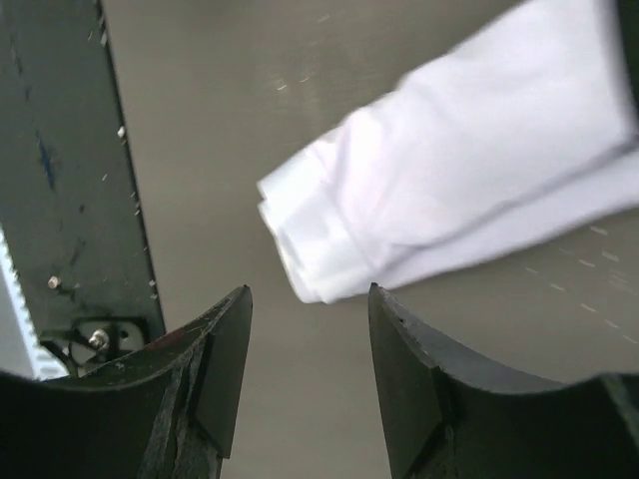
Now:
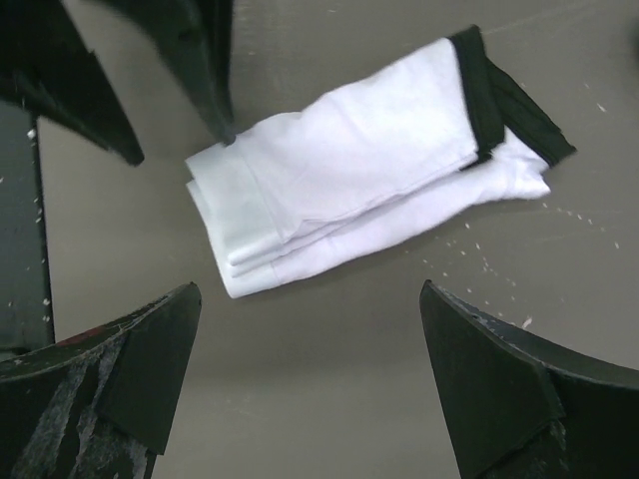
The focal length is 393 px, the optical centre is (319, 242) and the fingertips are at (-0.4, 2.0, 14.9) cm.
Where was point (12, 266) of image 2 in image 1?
[123, 252]
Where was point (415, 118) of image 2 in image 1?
[531, 100]
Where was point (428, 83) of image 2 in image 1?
[554, 43]
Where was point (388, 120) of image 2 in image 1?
[496, 107]
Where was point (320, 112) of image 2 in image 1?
[405, 106]
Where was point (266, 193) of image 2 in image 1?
[351, 223]
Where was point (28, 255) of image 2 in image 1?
[132, 243]
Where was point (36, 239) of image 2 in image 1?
[137, 229]
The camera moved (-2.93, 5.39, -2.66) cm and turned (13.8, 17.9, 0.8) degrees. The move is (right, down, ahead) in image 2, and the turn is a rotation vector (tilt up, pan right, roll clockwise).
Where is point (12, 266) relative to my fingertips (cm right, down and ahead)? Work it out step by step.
Match in image 1: (123, 252)
Lens distortion: small
Corrected for the turn = (123, 252) rotated by (-13.8, -17.9, -0.8) degrees = (-80, 370)
Disparity in y = 370 - 266 = 104 px
Pixels from centre = 370 - 242 = 128 px
Depth = (focal length × move down - pixels from centre × move ahead) / disparity = (393 × 5.39 - 128 × (-2.66)) / 104 = (2118.27 - (-340.48)) / 104 = 2458.75 / 104 = 23.6 cm
Right of the camera ≈ -18.7 cm
Down from the camera ≈ 1.5 cm
From the fingertips = (right, down, depth) - fingertips = (-18.7, 1.5, 23.6) - (-0.4, 2.0, 14.9) = (-18.3, -0.5, 8.7) cm
Between the fingers? no
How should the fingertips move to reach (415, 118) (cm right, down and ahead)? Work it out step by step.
Match in image 1: (531, 100)
Lens distortion: small
Corrected for the turn = (531, 100) rotated by (-13.8, -17.9, -0.8) degrees = (383, 208)
Disparity in y = 208 - 118 = 90 px
Pixels from centre = 208 - 242 = -34 px
Depth = (focal length × move down - pixels from centre × move ahead) / disparity = (393 × 5.39 - (-34) × (-2.66)) / 90 = (2118.27 - 90.44) / 90 = 2027.83 / 90 = 22.5 cm
Right of the camera = (x - centre x) × depth / focal length = (415 - 319) × 22.5 / 393 = 5.5 cm
Down from the camera = (y - centre y) × depth / focal length = (118 - 242) × 22.5 / 393 = -7.1 cm
From the fingertips = (right, down, depth) - fingertips = (5.5, -7.1, 22.5) - (-0.4, 2.0, 14.9) = (5.9, -9.1, 7.6) cm
Between the fingers? no
